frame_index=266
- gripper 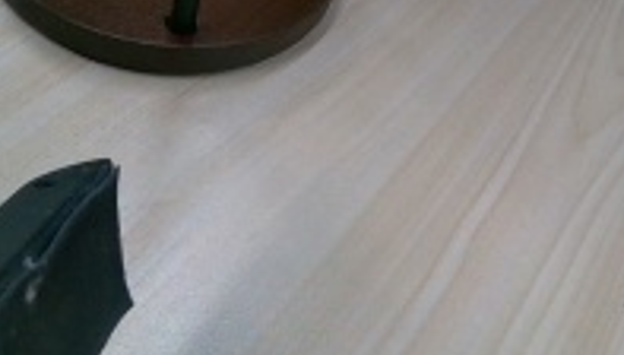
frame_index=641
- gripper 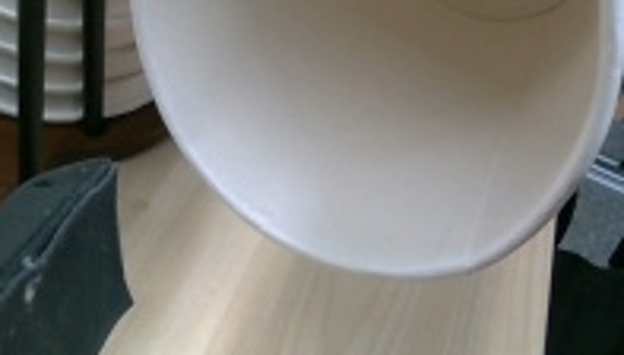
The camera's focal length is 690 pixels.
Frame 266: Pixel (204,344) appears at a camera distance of 15 cm.
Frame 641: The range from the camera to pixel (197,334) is 21 cm.
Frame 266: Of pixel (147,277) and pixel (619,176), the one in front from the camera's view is pixel (147,277).
